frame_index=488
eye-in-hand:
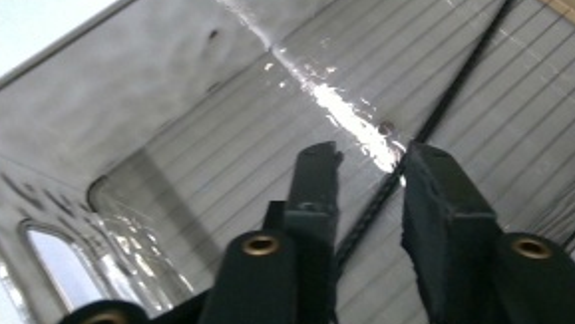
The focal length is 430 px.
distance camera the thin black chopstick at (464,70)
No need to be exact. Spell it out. eight inches
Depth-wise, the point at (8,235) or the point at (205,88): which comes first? the point at (8,235)
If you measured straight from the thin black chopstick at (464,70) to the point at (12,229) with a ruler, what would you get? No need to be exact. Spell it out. eight inches
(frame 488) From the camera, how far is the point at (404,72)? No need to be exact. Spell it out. eight inches
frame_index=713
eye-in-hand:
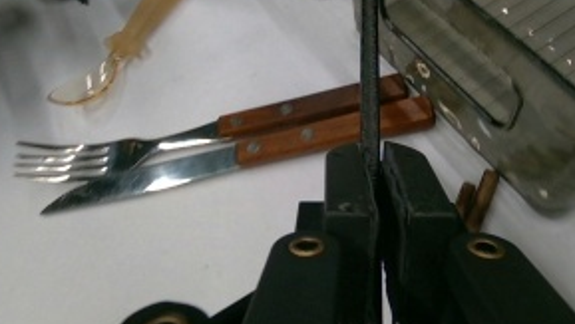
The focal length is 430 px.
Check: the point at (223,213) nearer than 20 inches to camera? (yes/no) yes
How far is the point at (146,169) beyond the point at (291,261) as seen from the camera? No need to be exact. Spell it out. six inches
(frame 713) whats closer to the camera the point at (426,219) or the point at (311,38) the point at (426,219)
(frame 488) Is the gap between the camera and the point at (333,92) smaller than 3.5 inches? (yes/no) no
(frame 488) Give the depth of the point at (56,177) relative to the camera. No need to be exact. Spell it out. eight inches
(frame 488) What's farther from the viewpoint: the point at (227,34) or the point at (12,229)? the point at (227,34)
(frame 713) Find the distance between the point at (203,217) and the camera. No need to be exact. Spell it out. eight inches
